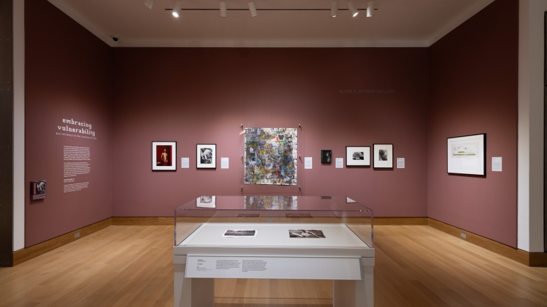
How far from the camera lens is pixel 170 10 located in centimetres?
528

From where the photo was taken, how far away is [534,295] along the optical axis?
309cm

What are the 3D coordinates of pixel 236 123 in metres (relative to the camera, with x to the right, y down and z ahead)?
(-0.88, -0.71, 6.50)

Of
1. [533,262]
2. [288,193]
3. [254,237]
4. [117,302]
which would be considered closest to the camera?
[254,237]

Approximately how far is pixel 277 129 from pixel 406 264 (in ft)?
12.2

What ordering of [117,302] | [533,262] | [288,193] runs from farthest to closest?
[288,193]
[533,262]
[117,302]

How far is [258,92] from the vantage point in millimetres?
6504

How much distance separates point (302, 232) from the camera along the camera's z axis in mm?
2463

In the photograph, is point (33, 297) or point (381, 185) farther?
point (381, 185)

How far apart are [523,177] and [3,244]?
750cm

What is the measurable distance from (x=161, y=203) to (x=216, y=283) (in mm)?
3563

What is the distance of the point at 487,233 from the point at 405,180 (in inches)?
79.1

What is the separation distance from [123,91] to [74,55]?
1.30 meters

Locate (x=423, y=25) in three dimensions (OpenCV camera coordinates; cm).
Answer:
(317, -271, 589)

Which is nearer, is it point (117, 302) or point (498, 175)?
point (117, 302)

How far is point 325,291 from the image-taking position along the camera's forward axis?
10.5 ft

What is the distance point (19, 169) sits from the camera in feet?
13.3

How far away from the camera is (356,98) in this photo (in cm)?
654

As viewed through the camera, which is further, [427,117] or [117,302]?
[427,117]

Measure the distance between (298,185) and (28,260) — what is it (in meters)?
4.90

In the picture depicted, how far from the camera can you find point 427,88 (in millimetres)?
6531

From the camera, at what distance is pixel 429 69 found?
6492mm

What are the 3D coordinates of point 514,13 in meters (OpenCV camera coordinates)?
(3.67, -2.13, 4.21)
